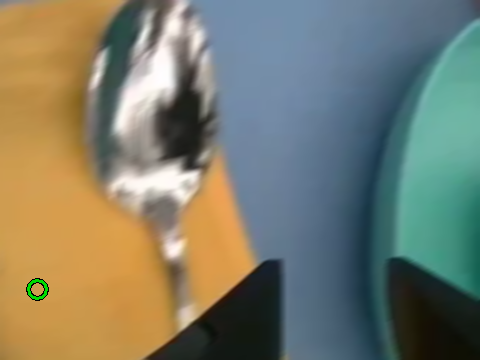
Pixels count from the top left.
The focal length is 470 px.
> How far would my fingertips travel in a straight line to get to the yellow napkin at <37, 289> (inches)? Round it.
3 in
